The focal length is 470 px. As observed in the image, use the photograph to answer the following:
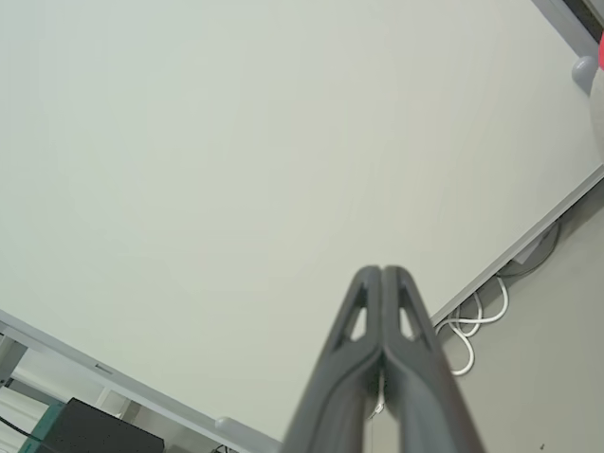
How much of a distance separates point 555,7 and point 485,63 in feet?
0.388

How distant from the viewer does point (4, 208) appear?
0.831 m

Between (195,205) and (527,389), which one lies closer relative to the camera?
(527,389)

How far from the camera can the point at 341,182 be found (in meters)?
0.756

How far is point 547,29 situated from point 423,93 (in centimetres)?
19.5

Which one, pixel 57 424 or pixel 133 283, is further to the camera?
pixel 57 424

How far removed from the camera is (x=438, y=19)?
63.6 centimetres

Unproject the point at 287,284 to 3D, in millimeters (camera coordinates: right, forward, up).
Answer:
(-26, 853, -107)

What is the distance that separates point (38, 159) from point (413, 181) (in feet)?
1.898

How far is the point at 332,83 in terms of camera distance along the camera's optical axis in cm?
69.1

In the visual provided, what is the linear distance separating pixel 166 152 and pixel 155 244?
0.169 m

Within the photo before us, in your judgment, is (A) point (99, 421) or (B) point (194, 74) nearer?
(B) point (194, 74)

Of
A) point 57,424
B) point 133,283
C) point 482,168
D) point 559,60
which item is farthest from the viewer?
point 57,424

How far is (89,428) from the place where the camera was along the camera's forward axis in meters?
2.145

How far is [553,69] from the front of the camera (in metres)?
0.646

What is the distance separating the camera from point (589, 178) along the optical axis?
71.1cm

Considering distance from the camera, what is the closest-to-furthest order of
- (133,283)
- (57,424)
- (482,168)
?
(482,168) < (133,283) < (57,424)

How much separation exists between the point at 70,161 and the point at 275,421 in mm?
641

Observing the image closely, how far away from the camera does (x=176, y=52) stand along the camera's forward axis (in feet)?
2.282

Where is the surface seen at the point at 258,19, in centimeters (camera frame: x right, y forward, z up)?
(-5.7, 66.4, 27.9)

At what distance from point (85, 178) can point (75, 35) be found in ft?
0.687

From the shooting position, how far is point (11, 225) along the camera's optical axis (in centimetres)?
84.5

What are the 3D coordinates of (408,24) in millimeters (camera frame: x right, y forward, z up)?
(145, 644, 280)
